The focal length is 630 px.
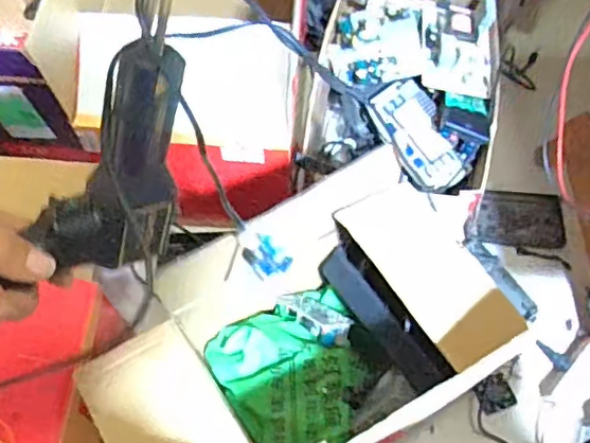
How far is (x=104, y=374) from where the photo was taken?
24.40 inches

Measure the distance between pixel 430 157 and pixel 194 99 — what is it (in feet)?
1.131

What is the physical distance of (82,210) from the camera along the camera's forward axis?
386 millimetres

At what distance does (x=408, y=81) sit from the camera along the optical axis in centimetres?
95.2

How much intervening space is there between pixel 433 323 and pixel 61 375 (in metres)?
0.385

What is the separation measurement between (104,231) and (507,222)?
2.580 ft

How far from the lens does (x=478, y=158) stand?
91.3cm

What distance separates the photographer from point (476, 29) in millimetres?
937

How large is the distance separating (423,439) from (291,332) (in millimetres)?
271

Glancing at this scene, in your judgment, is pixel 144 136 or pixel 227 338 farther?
pixel 227 338

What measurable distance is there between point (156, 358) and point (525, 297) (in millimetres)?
576

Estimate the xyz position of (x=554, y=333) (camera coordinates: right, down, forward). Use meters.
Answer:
(0.391, 0.168, 0.951)

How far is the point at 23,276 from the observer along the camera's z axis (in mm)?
362

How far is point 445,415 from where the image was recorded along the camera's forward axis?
91.1cm

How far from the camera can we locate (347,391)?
0.769m

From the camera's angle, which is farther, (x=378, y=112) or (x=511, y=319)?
(x=378, y=112)

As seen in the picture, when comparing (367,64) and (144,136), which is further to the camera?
(367,64)

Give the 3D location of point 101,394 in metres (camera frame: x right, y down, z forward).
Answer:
(-0.188, 0.168, 0.615)

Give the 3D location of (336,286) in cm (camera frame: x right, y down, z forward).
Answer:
(5.3, 8.3, 81.0)

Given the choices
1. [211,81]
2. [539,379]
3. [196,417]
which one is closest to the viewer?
[196,417]

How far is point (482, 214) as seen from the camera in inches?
41.06

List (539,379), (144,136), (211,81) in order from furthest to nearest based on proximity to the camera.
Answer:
(539,379), (211,81), (144,136)

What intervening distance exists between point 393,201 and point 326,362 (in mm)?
210
